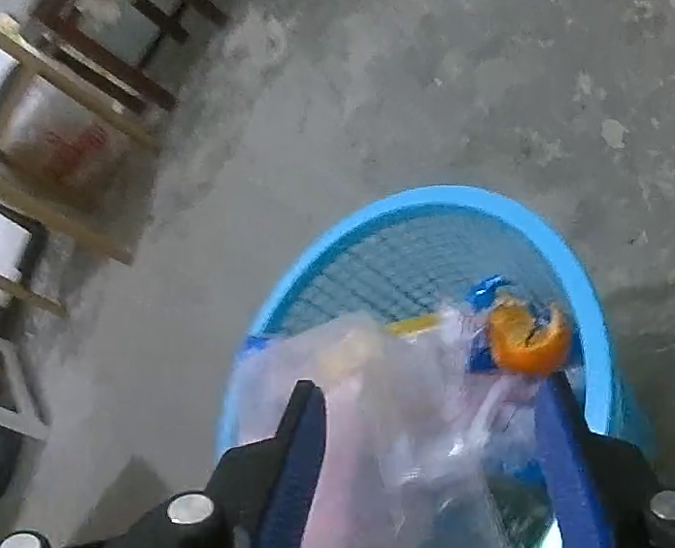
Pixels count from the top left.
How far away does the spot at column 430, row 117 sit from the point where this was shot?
70.3 centimeters
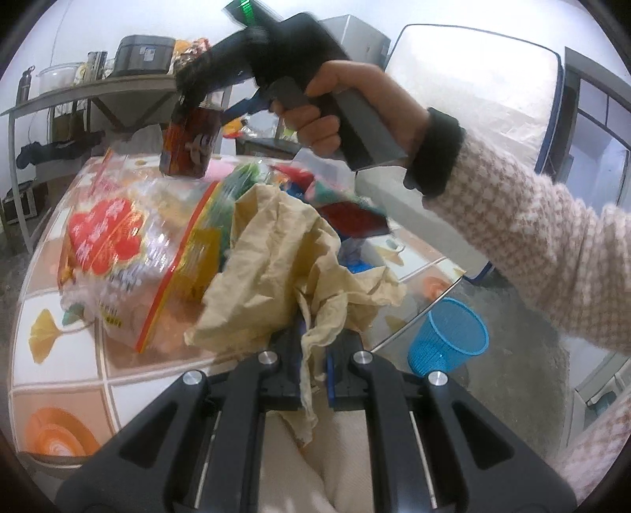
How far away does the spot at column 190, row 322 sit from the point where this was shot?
16.5 centimeters
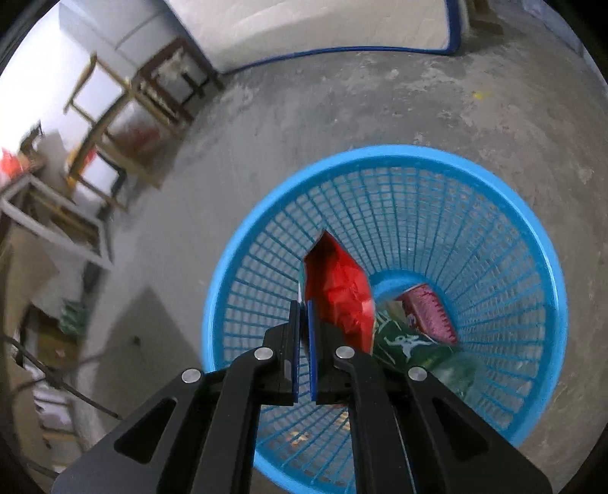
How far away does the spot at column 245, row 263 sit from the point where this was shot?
17.4 centimeters
